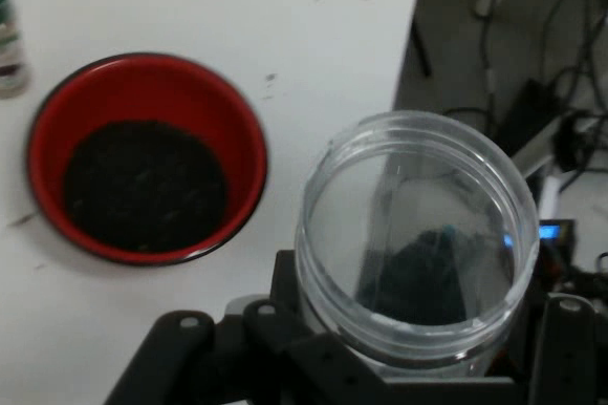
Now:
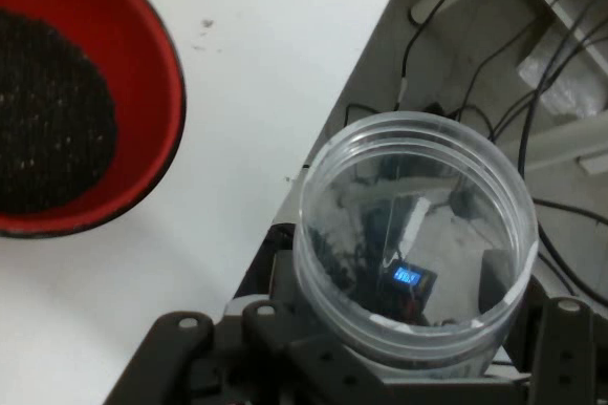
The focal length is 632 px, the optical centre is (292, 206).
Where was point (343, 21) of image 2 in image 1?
[378, 35]
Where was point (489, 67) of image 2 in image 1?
[572, 28]
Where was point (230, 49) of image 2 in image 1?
[293, 91]
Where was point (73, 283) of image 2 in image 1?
[231, 299]
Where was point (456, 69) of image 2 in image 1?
[538, 42]
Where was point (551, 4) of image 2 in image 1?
out of view
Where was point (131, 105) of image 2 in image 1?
[230, 155]
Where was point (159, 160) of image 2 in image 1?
[258, 182]
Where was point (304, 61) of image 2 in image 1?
[356, 78]
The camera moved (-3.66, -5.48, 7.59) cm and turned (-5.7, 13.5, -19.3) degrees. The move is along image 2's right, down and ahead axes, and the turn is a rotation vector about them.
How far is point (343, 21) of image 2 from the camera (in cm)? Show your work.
Same point in image 1: (378, 35)
Lens distortion: small
With the camera's turn undone = (378, 35) rotated by (5.7, -13.5, 19.3) degrees = (295, -16)
Disparity in x = 295 - 343 = -48 px
Pixels from centre = 295 - 292 = 3 px
Depth = (focal length · move right - pixels from centre · move ahead) / disparity = (632 · (-3.66) - 3 · 7.59) / (-48) = (-2313.12 - 22.77) / (-48) = -2335.89 / (-48) = 48.7 cm
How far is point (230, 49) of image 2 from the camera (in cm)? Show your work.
Same point in image 1: (293, 91)
Lens distortion: small
With the camera's turn undone = (293, 91) rotated by (5.7, -13.5, 19.3) degrees = (194, 4)
Disparity in y = 4 - 49 = -45 px
Pixels from centre = 4 - 206 = -202 px
Depth = (focal length · move down - pixels from centre · move ahead) / disparity = (632 · (-5.48) - (-202) · 7.59) / (-45) = (-3463.36 - (-1533.18)) / (-45) = -1930.18 / (-45) = 42.9 cm
